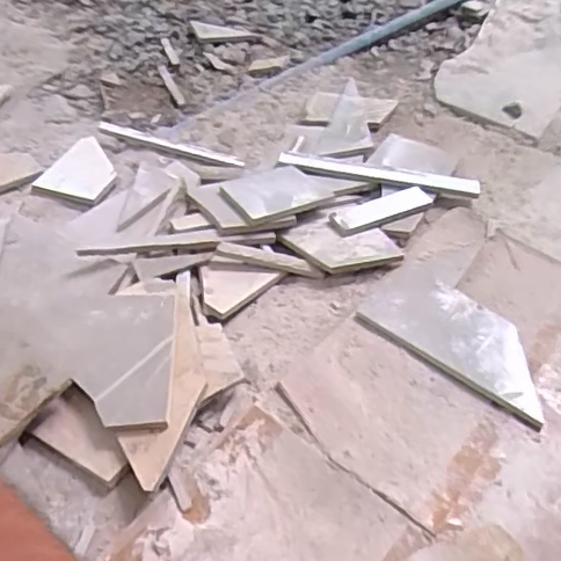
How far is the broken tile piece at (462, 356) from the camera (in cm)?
60.9
